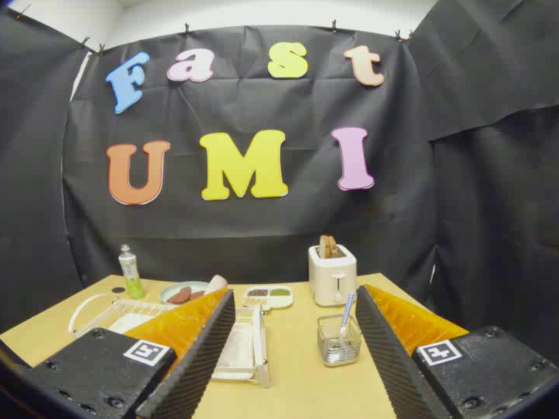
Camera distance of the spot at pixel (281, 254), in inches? About 40.5 in
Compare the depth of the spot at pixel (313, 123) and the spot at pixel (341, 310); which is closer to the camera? The spot at pixel (341, 310)
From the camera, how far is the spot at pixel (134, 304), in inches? About 21.9 in
